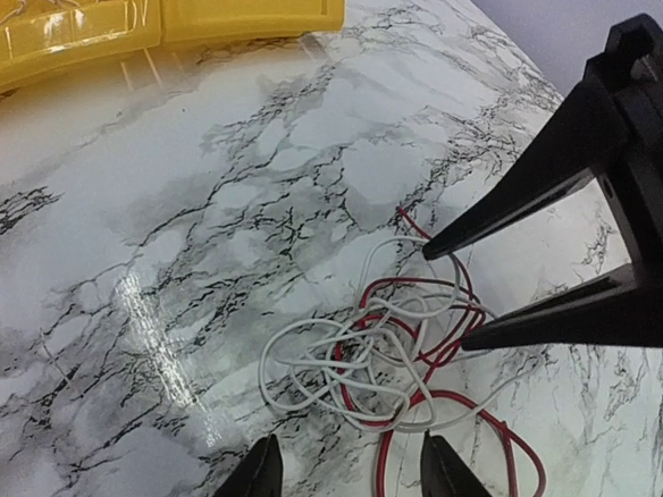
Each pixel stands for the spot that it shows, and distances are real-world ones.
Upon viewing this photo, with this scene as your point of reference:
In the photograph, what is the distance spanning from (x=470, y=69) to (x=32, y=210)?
368 millimetres

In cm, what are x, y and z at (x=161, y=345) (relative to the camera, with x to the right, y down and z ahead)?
(-6.3, 3.6, 13.0)

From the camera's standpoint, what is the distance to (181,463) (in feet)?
0.372

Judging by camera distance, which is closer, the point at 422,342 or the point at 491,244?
the point at 422,342

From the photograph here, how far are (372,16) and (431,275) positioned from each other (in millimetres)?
255

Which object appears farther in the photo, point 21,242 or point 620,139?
point 21,242

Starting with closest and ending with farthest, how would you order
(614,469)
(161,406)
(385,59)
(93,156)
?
(161,406), (93,156), (614,469), (385,59)

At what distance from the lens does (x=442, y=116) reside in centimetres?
26.6

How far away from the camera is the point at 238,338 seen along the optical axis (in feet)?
0.468

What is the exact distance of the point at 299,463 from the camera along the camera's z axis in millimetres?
128

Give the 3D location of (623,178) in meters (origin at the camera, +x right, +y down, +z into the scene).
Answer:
(0.101, -0.025, 0.105)

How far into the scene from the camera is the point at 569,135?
8.6 cm

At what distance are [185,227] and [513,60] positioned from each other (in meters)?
0.445

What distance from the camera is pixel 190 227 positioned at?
155mm

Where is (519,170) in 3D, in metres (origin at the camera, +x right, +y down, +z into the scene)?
(0.053, -0.022, 0.099)

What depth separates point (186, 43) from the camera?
18.3 cm

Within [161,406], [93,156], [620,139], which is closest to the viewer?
[620,139]

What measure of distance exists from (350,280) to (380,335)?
28 mm

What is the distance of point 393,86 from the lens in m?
0.260

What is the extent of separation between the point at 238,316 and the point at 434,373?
92 mm

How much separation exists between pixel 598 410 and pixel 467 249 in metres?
0.148

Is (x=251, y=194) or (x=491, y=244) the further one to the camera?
(x=491, y=244)

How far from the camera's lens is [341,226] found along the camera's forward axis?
0.185m
